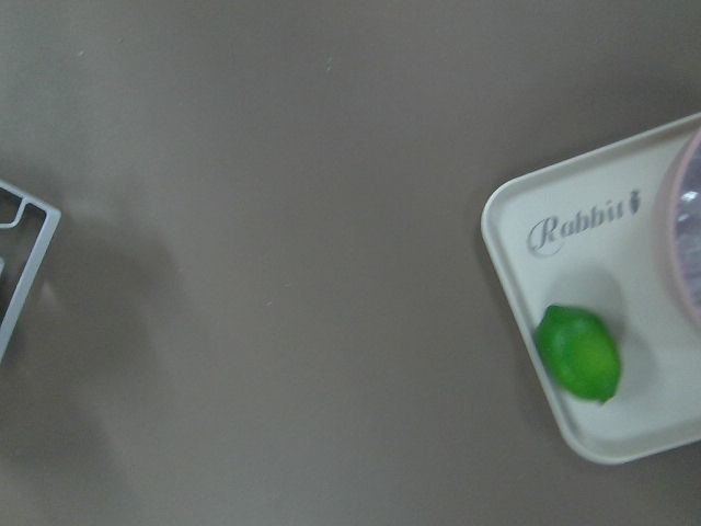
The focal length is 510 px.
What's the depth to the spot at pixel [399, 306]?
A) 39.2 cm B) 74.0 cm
A)
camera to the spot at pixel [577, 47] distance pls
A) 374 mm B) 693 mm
A)
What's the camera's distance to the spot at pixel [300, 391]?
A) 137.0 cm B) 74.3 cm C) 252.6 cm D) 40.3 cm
D)
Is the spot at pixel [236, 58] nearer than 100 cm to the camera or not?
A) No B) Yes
B)
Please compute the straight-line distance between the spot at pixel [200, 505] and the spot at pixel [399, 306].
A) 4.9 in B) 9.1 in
B)
